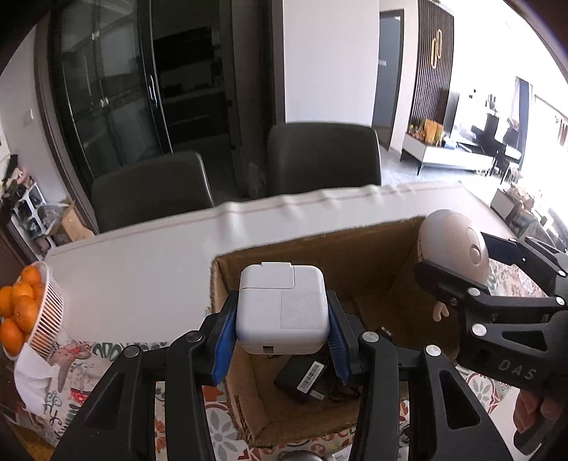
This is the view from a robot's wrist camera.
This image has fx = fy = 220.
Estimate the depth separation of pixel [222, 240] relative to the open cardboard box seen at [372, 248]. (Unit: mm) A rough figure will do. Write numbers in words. one hundred eighty-seven millimetres
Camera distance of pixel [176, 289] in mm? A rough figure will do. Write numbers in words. three hundred thirty-six millimetres
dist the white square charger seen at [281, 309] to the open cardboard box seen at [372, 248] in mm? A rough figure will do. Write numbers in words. one hundred sixty-eight millimetres
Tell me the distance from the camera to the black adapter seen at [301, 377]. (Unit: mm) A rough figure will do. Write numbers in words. two hundred two millimetres
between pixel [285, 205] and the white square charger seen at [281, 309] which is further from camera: pixel [285, 205]
